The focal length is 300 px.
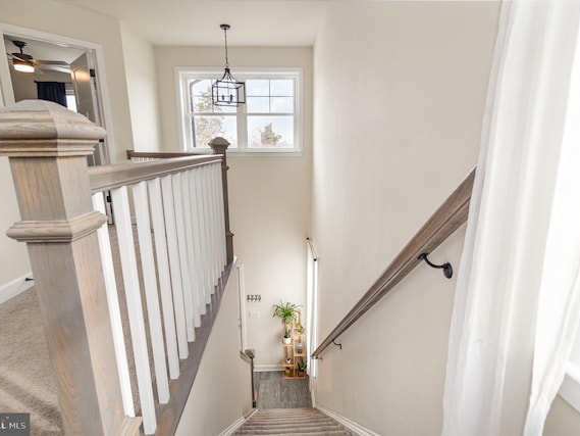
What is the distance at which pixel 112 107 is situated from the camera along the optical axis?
3.63 m

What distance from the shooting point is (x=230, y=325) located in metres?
2.59

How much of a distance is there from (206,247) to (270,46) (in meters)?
3.80

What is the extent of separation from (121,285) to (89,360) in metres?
1.39

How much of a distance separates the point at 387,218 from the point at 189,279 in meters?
1.05

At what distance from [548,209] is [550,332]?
0.78 ft

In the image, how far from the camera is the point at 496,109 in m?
0.59

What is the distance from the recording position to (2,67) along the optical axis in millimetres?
2534

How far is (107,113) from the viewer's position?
3.58 meters

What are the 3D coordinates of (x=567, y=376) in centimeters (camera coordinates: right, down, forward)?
(55, 31, 59)

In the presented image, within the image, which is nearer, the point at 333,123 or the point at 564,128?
the point at 564,128

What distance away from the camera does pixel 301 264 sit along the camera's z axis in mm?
5418

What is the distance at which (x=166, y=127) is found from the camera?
478 cm

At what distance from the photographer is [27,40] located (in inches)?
119

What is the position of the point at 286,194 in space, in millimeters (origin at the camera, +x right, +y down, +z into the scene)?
(-56, -403, 5097)

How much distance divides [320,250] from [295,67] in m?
2.90

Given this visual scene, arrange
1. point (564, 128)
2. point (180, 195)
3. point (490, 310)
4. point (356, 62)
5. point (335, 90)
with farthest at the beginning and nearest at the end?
1. point (335, 90)
2. point (356, 62)
3. point (180, 195)
4. point (490, 310)
5. point (564, 128)

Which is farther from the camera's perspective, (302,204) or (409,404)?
(302,204)

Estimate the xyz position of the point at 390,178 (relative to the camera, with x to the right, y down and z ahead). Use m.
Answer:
(0.49, -0.19, 1.44)

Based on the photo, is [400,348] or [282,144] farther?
[282,144]

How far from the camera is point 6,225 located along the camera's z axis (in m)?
2.15

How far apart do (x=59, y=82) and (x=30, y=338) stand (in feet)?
18.8

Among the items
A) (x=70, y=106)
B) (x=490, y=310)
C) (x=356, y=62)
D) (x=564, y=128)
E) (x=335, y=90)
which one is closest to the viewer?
(x=564, y=128)
